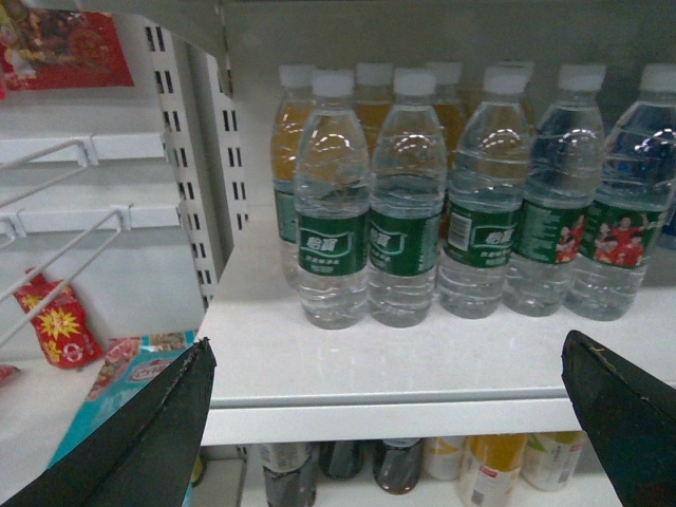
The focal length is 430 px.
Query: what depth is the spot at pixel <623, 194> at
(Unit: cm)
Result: It's about 35 centimetres away.
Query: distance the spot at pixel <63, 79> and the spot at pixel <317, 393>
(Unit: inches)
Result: They're about 18 inches apart.
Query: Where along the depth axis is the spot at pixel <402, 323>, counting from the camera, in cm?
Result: Estimated at 40 centimetres.
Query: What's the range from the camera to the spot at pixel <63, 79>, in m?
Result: The spot at pixel <63, 79> sits about 0.47 metres away.
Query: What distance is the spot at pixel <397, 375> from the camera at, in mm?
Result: It's roughly 349 millimetres from the lens.
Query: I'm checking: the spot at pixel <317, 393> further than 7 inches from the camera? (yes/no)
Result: Yes
